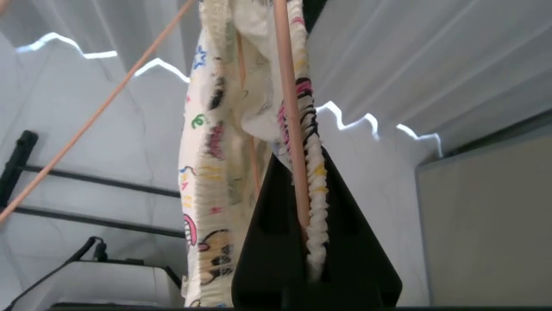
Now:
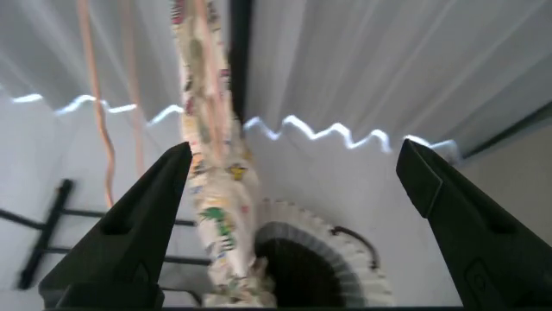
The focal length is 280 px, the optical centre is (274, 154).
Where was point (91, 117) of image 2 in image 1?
[58, 60]
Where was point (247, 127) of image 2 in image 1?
hidden
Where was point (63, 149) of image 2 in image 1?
[24, 96]
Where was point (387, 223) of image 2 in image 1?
[366, 210]
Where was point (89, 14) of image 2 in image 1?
out of view
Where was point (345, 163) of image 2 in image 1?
[333, 147]
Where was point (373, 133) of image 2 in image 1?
[366, 117]
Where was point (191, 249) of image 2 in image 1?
[168, 220]
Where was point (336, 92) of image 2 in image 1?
[338, 72]
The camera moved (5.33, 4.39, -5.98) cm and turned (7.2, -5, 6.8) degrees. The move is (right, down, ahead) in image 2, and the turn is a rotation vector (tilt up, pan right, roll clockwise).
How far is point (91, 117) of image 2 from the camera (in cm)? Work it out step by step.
Same point in image 1: (58, 60)
Lens distortion: small
With the camera's turn undone = (58, 60) rotated by (-7.2, 5, -6.8) degrees = (93, 124)
Parallax in y = 124 - 117 = 7 px, too small to triangulate
Depth: about 126.9 cm
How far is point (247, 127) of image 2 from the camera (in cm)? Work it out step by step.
Same point in image 1: hidden, so can't triangulate
Depth: about 135.1 cm
